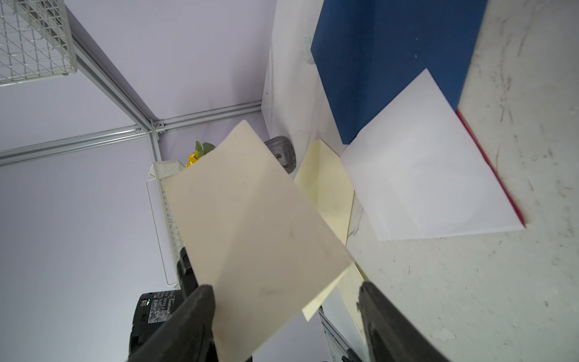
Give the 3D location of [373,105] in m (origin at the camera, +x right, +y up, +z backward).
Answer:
(0.095, 0.080, -0.237)

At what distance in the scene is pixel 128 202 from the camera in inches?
26.28

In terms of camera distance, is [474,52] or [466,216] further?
[466,216]

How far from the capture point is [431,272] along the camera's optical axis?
0.749 feet

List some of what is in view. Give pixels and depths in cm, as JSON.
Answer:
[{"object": "paper", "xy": [253, 225], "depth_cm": 12.5}]

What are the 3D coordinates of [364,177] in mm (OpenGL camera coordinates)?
(102, 5, -290)

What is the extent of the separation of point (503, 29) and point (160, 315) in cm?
33.7

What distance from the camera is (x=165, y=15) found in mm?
381

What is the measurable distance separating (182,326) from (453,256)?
0.228 metres

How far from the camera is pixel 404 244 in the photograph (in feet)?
0.838

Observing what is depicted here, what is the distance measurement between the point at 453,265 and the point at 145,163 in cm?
81.5

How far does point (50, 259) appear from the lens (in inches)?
23.88

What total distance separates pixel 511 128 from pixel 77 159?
96.9 cm

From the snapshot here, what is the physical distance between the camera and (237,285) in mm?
111

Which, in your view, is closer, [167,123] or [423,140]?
[423,140]

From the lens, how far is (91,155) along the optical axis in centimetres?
65.9

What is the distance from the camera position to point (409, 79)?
0.188 m

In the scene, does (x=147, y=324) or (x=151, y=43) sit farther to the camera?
(x=151, y=43)
